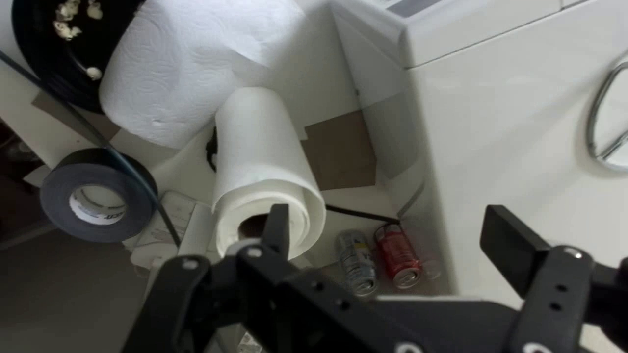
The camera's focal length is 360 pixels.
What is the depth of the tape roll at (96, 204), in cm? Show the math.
Real size: about 14.8 cm
Opposite edges: (58, 165), (129, 236)
Size in the image = sqrt((129 - 58)^2 + (236 - 165)^2) = 100 px
Distance from the camera = focal length * real size / size in the image = 360 * 14.8 / 100 = 53.3 cm
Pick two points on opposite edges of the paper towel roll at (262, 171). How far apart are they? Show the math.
Real size: about 9.1 cm
Opposite edges: (217, 170), (312, 174)
Size in the image = sqrt((312 - 217)^2 + (174 - 170)^2) = 95 px
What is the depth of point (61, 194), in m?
0.532
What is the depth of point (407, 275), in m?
0.610
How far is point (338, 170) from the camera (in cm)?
60.6
